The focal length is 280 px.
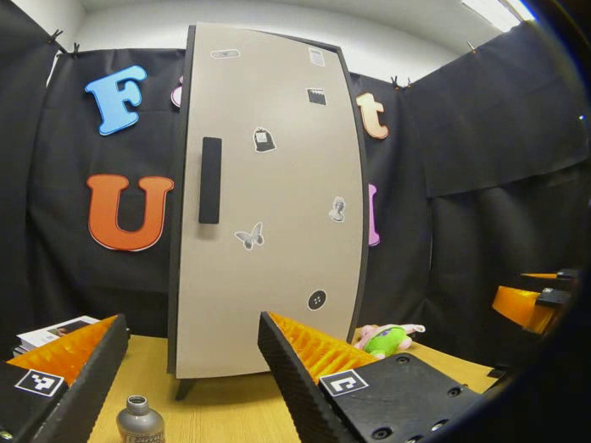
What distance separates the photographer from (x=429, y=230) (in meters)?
1.244

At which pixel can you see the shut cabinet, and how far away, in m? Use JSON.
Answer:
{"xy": [266, 204], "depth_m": 0.432}

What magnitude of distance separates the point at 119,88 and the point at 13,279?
958 mm

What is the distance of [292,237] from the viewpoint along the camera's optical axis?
455 mm

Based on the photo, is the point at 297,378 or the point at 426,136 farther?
the point at 426,136

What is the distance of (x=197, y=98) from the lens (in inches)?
15.02

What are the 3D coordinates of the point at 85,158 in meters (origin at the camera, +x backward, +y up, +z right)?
(-0.718, 0.249, -0.726)

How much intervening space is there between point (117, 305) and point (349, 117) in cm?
94.1

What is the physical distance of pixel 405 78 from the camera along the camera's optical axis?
137.0 centimetres

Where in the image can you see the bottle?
(140, 429)

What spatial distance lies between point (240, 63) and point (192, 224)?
0.358 meters

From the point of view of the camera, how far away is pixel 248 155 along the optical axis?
41.9 centimetres

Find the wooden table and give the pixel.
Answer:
(220,424)

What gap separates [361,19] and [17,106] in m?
2.377

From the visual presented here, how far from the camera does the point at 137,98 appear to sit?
0.824 meters

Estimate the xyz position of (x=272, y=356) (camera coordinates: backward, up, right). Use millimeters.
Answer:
(-137, -86, -6)

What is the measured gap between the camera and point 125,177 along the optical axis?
765 mm

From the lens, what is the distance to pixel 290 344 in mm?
127

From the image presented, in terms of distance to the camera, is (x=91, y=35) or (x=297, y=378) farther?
(x=91, y=35)

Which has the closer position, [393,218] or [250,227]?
[250,227]
